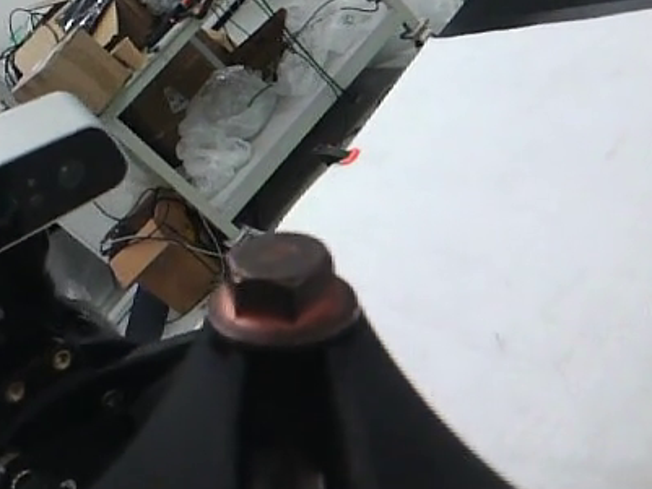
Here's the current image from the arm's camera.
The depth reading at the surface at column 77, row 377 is 0.24 meters.
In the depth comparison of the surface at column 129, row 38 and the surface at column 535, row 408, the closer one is the surface at column 535, row 408.
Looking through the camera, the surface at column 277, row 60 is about 2.81 meters away.
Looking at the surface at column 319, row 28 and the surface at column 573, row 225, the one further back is the surface at column 319, row 28.
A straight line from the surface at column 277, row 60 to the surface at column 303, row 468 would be 2.79 meters long.
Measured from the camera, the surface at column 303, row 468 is 0.11 meters away.
